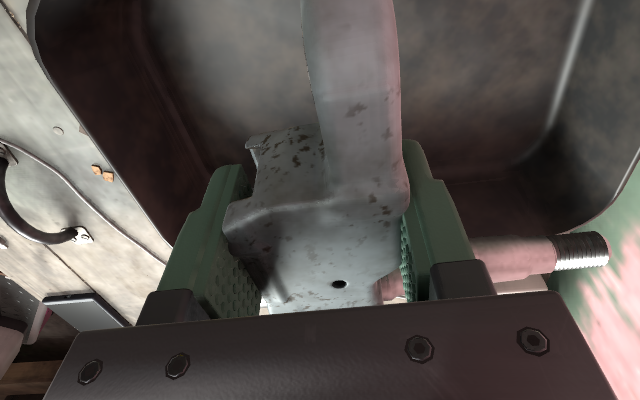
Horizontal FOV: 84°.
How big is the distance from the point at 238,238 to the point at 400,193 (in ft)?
0.150

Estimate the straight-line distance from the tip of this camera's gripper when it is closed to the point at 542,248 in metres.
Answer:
0.086

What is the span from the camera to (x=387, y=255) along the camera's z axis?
0.104 metres

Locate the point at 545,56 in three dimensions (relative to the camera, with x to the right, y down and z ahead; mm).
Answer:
(143, -91, 224)

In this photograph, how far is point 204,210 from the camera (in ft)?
0.346

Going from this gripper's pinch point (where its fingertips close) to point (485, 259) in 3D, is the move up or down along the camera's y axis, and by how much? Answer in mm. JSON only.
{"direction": "down", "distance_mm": 25}

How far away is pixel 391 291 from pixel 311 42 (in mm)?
101

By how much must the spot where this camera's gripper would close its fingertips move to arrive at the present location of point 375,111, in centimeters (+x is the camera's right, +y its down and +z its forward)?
(1.0, -1.5, -6.2)

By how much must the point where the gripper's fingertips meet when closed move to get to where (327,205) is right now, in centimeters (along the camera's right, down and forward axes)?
(0.1, 0.4, -4.4)

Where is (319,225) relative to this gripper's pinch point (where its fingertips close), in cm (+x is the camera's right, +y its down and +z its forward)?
(-0.1, 0.9, -3.7)

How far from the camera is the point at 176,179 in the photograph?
0.260 m

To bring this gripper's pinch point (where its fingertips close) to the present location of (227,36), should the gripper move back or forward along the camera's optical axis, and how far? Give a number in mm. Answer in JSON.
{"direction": "forward", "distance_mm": 88}

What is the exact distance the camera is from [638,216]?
267 mm

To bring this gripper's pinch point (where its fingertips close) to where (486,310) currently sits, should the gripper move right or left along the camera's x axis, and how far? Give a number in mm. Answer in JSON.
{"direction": "right", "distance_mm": 28}

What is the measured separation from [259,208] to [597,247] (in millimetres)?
126

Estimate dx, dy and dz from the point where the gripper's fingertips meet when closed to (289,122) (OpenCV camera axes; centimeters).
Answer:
(-2.3, -5.4, 12.8)

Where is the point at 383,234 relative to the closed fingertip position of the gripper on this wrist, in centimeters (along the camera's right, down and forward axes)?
(1.7, 1.2, -3.5)

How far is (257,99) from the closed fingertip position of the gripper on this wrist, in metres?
0.141

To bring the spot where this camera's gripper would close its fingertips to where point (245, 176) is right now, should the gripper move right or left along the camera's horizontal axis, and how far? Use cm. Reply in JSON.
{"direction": "left", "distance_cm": 2.7}

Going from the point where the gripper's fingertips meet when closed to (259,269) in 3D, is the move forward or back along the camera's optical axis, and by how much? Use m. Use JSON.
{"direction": "back", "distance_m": 0.023}
